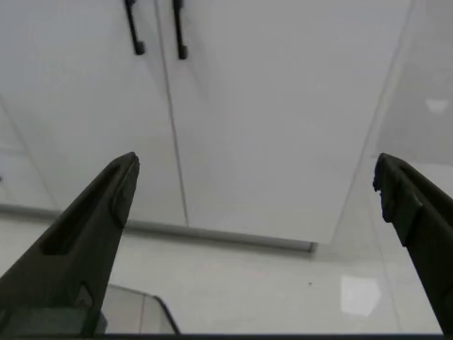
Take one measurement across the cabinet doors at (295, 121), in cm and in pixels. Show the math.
True size: about 37.0 cm
Edges: (176, 121), (371, 121)
Size in pixels = 371 - 176 = 195 px
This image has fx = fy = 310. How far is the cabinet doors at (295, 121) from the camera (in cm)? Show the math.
Depth = focal length * true size / size in pixels = 310 * 37.0 / 195 = 58.8 cm
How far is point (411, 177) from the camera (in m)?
0.103
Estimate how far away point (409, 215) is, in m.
0.096
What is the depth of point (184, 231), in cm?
92.3
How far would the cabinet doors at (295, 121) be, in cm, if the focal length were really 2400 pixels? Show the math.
Depth = focal length * true size / size in pixels = 2400 * 37.0 / 195 = 455.4 cm
